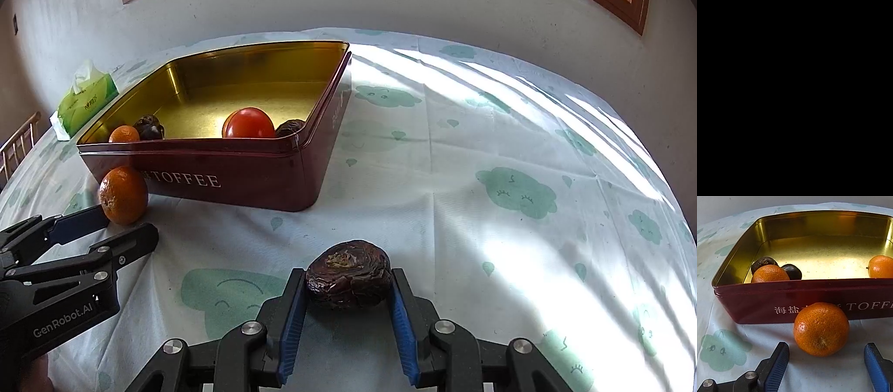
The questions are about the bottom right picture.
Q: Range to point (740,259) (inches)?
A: 7.2 inches
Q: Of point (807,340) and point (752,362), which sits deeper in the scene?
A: Point (752,362)
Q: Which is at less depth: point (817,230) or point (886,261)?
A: Point (886,261)
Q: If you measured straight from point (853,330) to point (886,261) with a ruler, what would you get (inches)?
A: 3.3 inches
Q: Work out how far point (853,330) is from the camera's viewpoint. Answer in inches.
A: 5.0 inches
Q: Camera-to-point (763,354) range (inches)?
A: 4.9 inches
